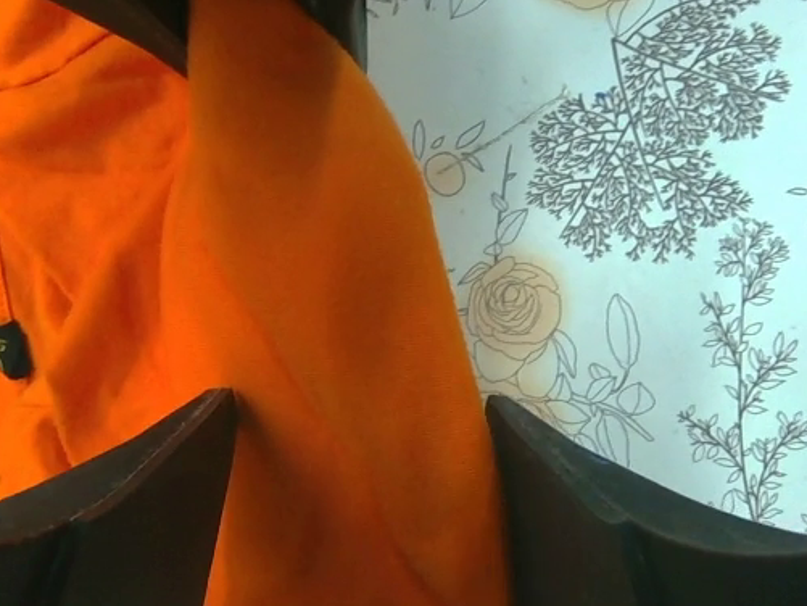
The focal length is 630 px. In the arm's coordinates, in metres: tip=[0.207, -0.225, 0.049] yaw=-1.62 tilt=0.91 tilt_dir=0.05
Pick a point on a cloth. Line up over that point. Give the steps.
Cloth: at (184, 237)
Spot straight below the gripper: (356, 401)
Gap right in the picture ≈ -0.036 m
Gap up in the picture ≈ 0.036 m
Picture right, in the arm's axes = (cos(yaw), sin(yaw)) = (cos(-1.62), sin(-1.62)) = (-0.049, -0.999)
Picture up, in the arm's axes = (-sin(yaw), cos(yaw)) = (0.999, -0.049)
Move = gap right · picture right + gap up · picture up = -0.036 · (-0.049, -0.999) + 0.036 · (0.999, -0.049) = (0.038, 0.034) m
New position = tip + move = (0.207, -0.225) + (0.038, 0.034) = (0.245, -0.191) m
Distance to move = √(0.038² + 0.034²) = 0.051 m
Lined up before moving (within 0.02 m)? 0.051 ≥ 0.02, so no
